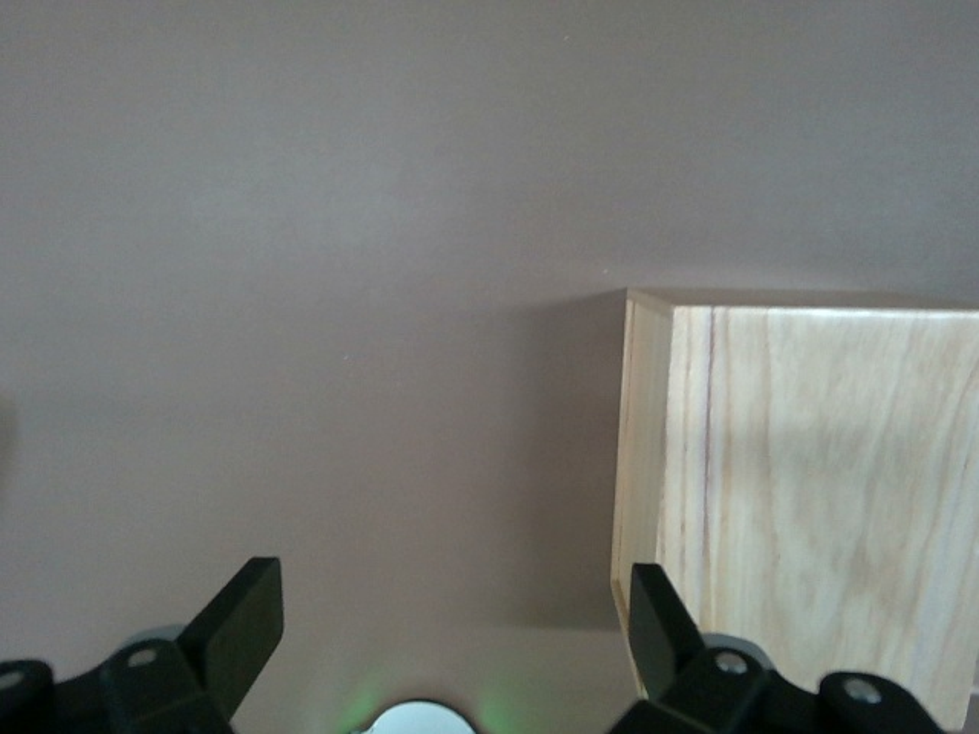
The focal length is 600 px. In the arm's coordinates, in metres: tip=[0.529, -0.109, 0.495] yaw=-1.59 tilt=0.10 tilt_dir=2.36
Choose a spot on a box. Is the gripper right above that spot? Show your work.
Box: at (803, 490)
Spot straight below the gripper: (515, 358)
Gap right in the picture ~ 0.225 m
Gap up in the picture ~ -0.077 m
Picture right, in the arm's axes = (cos(yaw), sin(yaw)) = (cos(-1.59), sin(-1.59)) = (-0.019, -1.000)
Picture up, in the arm's axes = (-sin(yaw), cos(yaw)) = (1.000, -0.019)
Move = gap right * picture right + gap up * picture up = 0.225 * (-0.019, -1.000) + (-0.077) * (1.000, -0.019) = (-0.081, -0.224) m
New position = tip + move = (0.529, -0.109) + (-0.081, -0.224) = (0.448, -0.333) m
Length of the move = sqrt((-0.081)**2 + (-0.224)**2) = 0.238 m
Lined up (within 0.02 m)? 0.238 >= 0.02, so no
